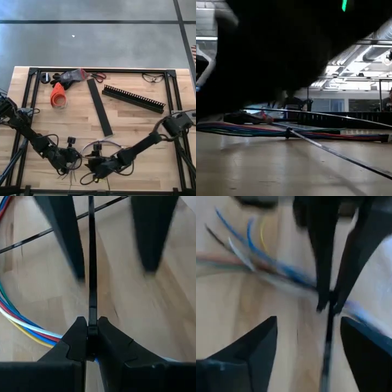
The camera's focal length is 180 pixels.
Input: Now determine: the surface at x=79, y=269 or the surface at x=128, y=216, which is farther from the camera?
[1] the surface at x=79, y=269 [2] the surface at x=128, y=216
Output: [2]
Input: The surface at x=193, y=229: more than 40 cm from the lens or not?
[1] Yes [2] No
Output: [2]
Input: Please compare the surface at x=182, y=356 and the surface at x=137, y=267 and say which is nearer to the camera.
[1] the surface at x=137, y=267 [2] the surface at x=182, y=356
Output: [2]
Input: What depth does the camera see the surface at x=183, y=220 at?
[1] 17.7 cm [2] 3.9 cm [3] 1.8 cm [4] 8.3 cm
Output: [1]
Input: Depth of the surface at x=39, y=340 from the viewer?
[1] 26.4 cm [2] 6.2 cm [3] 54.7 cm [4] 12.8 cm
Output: [4]
